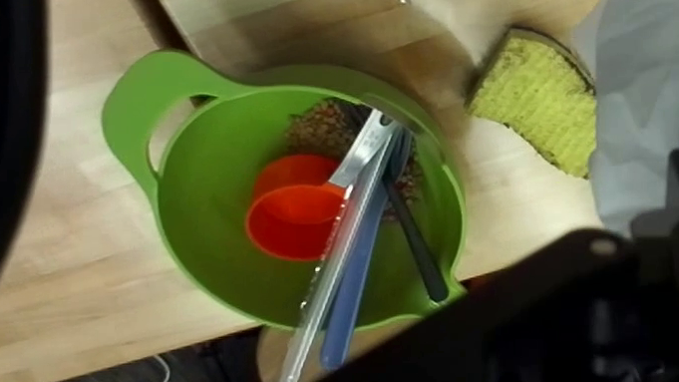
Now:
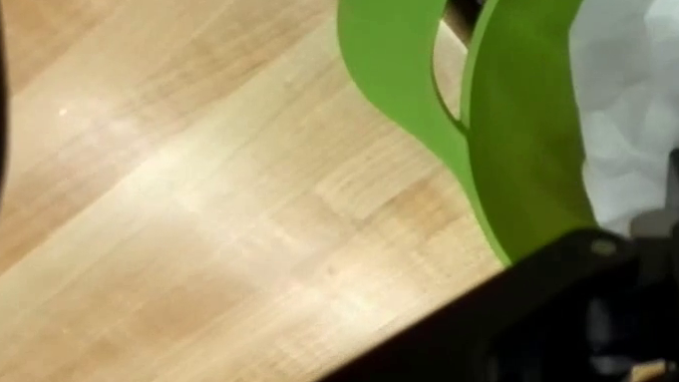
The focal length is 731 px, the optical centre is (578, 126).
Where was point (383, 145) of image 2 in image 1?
hidden
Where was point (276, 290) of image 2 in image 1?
[23, 229]
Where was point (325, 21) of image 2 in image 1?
[102, 79]
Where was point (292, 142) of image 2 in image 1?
[60, 142]
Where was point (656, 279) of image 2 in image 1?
on the gripper
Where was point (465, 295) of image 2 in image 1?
on the gripper
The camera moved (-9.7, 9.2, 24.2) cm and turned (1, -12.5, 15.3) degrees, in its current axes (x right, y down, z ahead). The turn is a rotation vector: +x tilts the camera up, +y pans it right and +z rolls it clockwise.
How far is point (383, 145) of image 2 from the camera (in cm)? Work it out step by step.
In image 1: hidden, so can't triangulate
Depth by eye ≈ 33.2 cm
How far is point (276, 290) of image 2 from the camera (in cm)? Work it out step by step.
In image 1: (23, 229)
Lens distortion: small
Without the rotation = (23, 229) rotated by (-1, 12.5, -15.3) degrees = (279, 336)
Parallax in y = 336 − 290 = 46 px
Pixels from centre = 336 − 126 = 210 px
Depth = (focal length × move down − pixels from centre × move ahead) / parallax = (731 × 9.2 − 210 × 24.2) / 46 = (6725.2 − 5082) / 46 = 1643.2 / 46 = 35.7 cm
